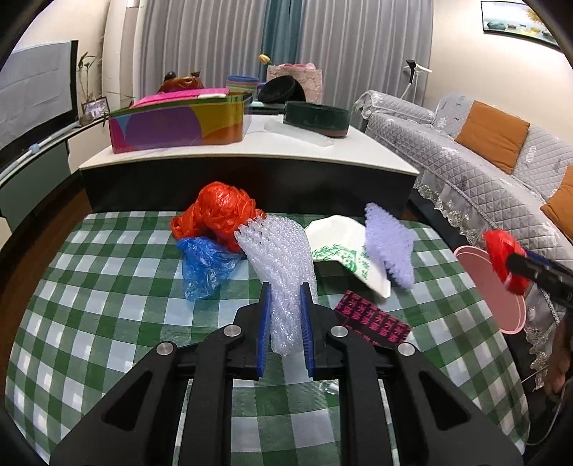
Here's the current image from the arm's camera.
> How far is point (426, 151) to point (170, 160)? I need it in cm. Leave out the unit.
108.4
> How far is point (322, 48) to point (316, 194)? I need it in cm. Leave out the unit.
204.4
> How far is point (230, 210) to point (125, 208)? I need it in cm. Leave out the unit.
23.2
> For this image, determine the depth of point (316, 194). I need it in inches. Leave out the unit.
12.9
